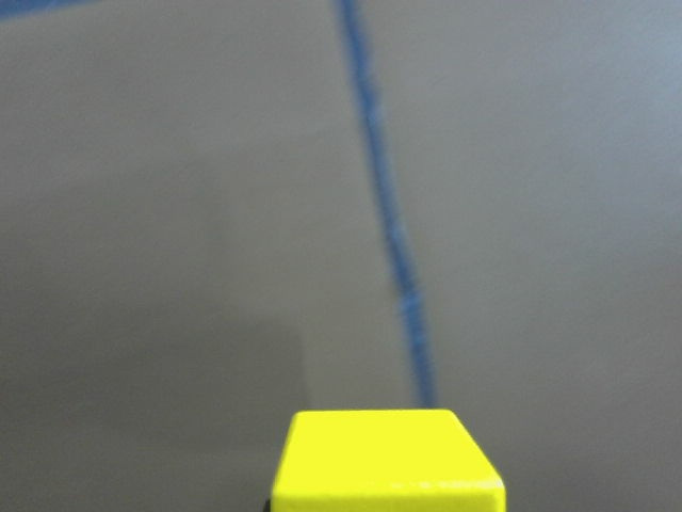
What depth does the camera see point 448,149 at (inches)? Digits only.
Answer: 9.0
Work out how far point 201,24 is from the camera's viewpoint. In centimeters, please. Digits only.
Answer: 22.4
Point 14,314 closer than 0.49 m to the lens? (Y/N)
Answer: Y.
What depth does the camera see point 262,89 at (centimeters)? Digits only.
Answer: 22.5
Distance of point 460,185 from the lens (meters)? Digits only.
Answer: 0.228
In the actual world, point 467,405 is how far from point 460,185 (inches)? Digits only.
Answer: 4.0
